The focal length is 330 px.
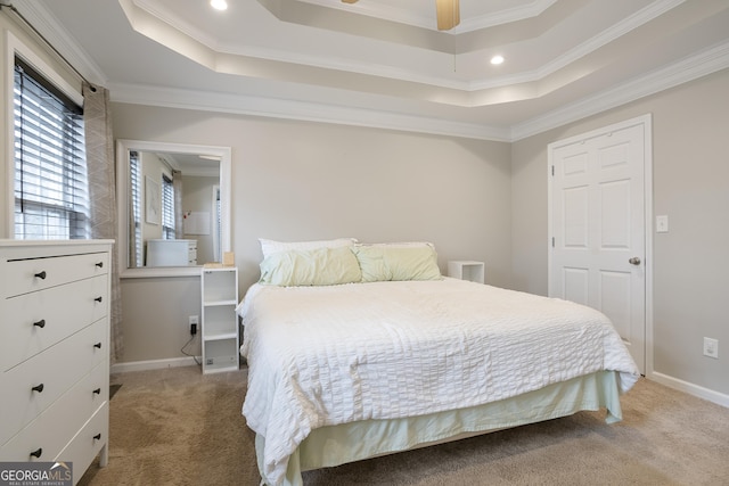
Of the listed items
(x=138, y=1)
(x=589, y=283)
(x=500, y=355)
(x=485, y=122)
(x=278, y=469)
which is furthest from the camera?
(x=485, y=122)

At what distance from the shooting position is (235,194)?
9.34 feet

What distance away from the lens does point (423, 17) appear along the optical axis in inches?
93.7

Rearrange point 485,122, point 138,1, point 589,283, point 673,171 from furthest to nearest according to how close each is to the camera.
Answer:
1. point 485,122
2. point 589,283
3. point 673,171
4. point 138,1

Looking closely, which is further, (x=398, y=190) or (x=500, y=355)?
(x=398, y=190)

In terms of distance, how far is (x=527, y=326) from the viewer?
1517 millimetres

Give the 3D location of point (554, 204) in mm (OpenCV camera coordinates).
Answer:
(1871, -382, 3258)

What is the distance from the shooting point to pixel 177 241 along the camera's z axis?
9.07ft

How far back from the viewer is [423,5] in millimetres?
2244

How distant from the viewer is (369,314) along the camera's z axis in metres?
1.58

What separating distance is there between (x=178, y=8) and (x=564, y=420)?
11.0ft

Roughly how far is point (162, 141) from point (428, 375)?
2710 mm

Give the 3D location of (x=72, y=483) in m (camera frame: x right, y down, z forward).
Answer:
(-1.06, 0.87, 1.19)

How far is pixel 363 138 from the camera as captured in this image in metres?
3.21

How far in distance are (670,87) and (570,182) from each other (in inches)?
37.6

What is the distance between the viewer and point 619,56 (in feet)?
7.41

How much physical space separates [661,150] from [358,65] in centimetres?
236

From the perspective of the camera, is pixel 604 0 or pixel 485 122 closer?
pixel 604 0

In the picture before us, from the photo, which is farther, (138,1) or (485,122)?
(485,122)

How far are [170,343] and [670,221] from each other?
392 centimetres

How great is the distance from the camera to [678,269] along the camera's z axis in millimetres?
2309

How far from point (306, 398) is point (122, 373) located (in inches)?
88.6

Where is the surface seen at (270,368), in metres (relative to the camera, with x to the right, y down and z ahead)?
(-0.33, 0.45, 1.17)
